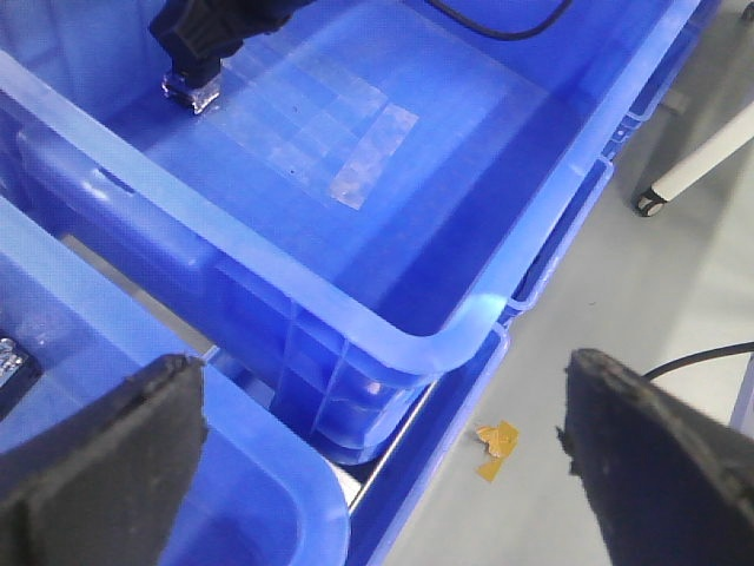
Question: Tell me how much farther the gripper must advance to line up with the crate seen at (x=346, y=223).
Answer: 13.9 inches

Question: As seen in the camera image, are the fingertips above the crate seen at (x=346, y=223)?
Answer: No

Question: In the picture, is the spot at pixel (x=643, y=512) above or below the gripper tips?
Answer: Below

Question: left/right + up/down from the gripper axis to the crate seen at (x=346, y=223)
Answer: Left: 0.8 inches and down: 2.6 inches

